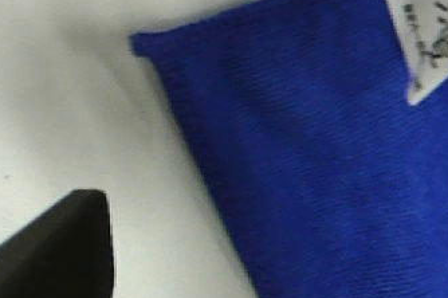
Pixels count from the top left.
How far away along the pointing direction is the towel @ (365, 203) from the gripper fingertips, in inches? 1.9 inches
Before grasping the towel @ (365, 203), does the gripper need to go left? no
